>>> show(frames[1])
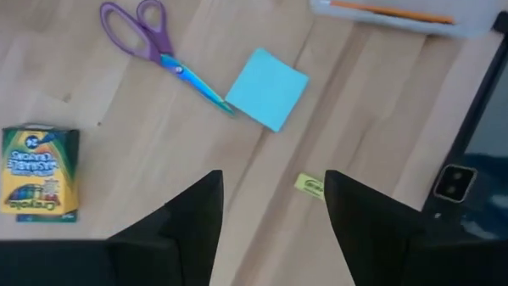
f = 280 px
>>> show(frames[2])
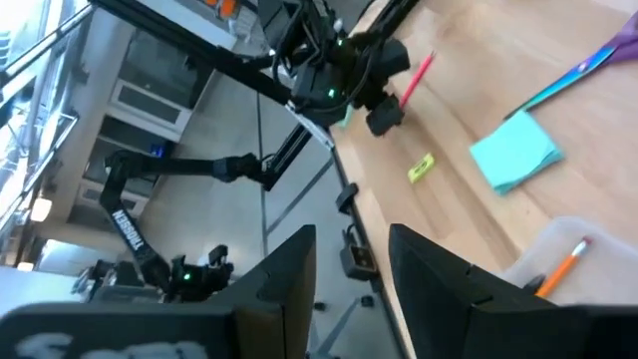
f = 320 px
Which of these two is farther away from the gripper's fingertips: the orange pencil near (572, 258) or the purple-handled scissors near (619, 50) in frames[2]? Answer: the purple-handled scissors
